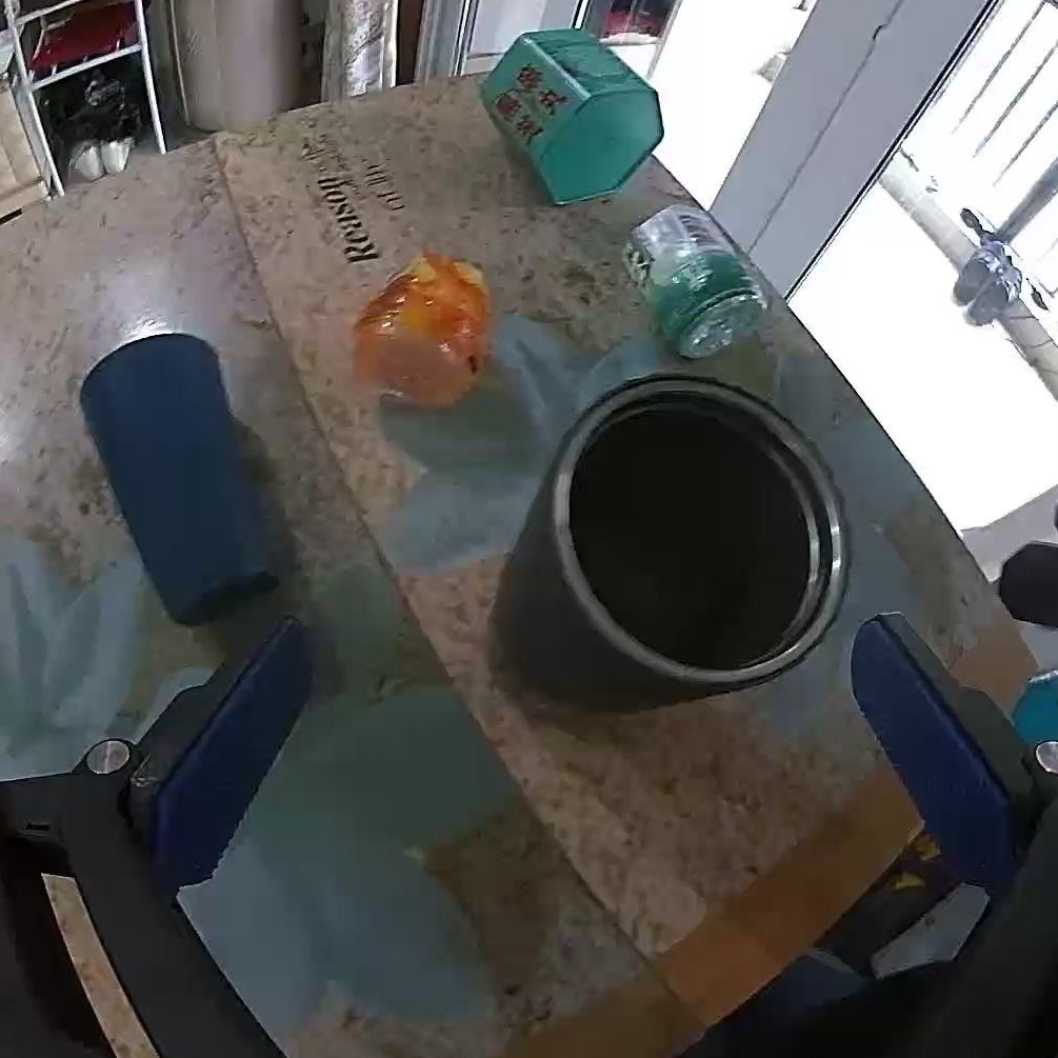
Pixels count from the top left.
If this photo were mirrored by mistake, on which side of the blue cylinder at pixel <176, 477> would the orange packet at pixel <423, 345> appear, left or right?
Left.
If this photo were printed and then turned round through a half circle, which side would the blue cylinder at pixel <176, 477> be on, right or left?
Right.
